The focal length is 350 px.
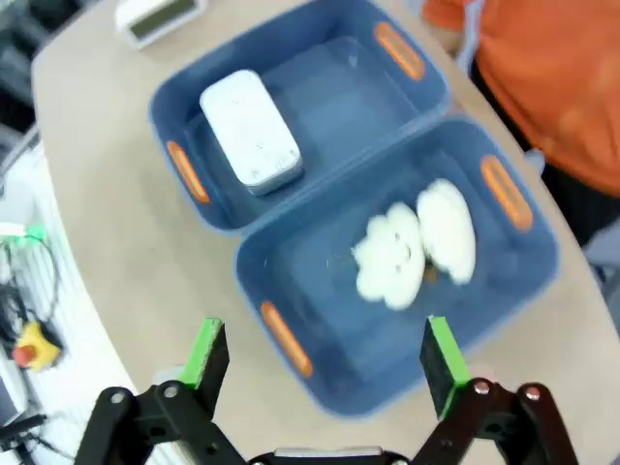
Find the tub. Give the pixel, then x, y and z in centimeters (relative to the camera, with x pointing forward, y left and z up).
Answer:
(350, 96), at (40.6, -4.8, 17.6)

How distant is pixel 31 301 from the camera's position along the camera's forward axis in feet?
1.926

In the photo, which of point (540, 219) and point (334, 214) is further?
point (334, 214)

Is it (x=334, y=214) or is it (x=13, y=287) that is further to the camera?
(x=13, y=287)

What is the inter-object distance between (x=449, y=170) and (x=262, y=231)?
0.232 metres

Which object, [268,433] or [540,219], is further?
[268,433]

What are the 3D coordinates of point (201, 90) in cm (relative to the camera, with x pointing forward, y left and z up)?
(38.4, 13.1, 18.0)

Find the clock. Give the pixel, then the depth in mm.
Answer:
(153, 15), 404 mm

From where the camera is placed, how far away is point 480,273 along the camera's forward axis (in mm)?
367

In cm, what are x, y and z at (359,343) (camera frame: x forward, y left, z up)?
(36.9, -5.4, -11.3)

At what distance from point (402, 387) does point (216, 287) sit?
236 millimetres

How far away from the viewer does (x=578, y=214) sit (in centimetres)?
47.3

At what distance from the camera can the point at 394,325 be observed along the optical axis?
0.369 metres

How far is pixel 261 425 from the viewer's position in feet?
1.234

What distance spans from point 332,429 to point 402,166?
1.042ft

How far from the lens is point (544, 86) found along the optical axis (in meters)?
0.325

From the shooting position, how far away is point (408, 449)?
0.357 m

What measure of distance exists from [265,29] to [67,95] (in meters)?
0.386

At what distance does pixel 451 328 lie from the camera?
0.349 metres
